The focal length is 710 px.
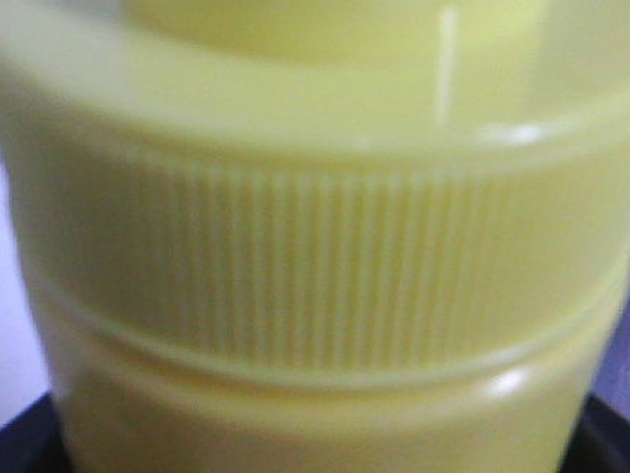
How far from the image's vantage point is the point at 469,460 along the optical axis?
0.064m

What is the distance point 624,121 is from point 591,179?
0.144 ft

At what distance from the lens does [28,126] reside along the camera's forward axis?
0.051 meters

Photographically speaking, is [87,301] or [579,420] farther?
[579,420]

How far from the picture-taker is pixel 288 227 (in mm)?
45

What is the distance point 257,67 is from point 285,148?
0.039ft

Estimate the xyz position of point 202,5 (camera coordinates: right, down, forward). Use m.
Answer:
(-0.009, -0.018, 0.055)

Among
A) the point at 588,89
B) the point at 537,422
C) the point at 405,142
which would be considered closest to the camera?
the point at 405,142

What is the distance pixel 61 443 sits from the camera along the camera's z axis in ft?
0.254

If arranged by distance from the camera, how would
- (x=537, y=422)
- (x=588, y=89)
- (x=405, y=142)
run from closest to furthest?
(x=405, y=142), (x=537, y=422), (x=588, y=89)

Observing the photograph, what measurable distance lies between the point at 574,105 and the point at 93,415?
0.057 metres

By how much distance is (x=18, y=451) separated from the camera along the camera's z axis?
0.074m

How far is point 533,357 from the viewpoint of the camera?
65 millimetres

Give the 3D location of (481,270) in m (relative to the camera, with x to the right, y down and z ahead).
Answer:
(0.012, 0.002, 0.052)

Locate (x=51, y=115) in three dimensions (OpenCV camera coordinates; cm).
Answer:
(-1.8, -0.8, 4.9)

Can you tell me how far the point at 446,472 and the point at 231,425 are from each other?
20 millimetres

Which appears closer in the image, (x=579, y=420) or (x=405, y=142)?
(x=405, y=142)

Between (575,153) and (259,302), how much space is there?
1.64 inches

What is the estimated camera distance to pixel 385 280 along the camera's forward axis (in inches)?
1.92

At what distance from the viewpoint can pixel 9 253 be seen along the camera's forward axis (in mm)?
231

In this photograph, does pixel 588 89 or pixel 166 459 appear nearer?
pixel 166 459

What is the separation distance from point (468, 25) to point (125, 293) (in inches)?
1.50

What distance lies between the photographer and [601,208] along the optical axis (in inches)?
5.23
